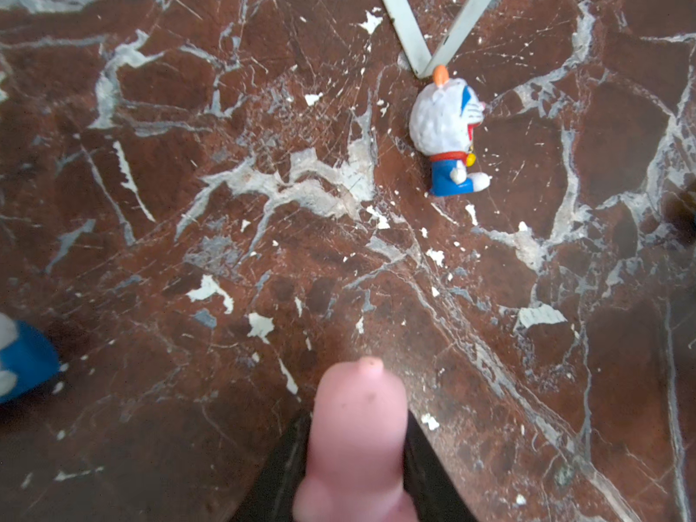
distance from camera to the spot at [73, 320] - 0.104 m.
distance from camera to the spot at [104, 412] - 0.103 m.
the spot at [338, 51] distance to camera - 0.137 m.
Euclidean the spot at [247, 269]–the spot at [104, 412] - 0.066 m.
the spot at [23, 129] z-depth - 0.108 m.
